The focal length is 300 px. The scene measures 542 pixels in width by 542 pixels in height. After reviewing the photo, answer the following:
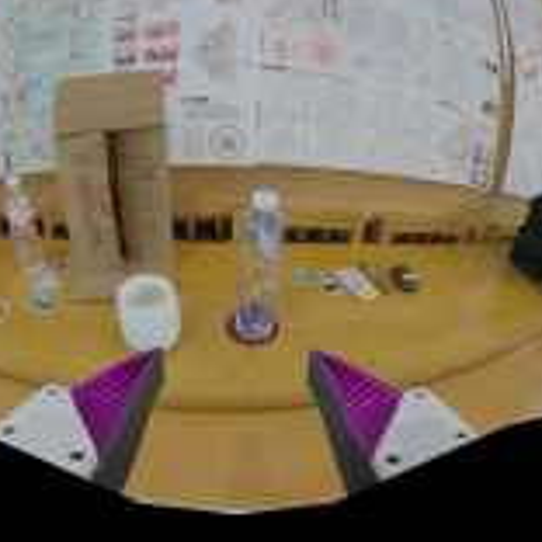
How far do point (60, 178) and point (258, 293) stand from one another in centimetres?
42.7

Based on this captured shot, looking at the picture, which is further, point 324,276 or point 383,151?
point 383,151

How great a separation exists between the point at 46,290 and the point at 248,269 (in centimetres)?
44.4

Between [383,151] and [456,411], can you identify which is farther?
[383,151]

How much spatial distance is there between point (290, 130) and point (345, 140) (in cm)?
14.6

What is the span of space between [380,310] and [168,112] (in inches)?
24.88

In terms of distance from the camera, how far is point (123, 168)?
52.2cm

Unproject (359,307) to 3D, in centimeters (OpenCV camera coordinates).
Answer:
(17.7, 7.4, 58.6)

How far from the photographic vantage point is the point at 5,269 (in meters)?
0.533

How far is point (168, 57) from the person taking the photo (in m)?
0.530

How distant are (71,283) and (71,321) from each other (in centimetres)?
12.7

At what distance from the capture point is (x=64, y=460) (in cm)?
5.6

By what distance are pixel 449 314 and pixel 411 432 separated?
1.997ft

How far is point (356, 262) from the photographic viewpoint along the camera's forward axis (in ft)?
2.405

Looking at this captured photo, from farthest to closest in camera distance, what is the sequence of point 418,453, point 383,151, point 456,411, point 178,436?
point 383,151, point 456,411, point 178,436, point 418,453

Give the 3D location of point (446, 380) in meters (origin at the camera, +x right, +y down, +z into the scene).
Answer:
(0.340, 0.216, 0.480)

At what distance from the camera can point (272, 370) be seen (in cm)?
44.4

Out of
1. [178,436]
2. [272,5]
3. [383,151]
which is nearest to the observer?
[178,436]

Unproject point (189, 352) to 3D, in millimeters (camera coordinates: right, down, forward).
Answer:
(-124, 129, 451)

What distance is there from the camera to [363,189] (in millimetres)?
786

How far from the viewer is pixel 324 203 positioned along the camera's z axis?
0.794 meters

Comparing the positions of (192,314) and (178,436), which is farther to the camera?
(192,314)

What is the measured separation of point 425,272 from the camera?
0.721m
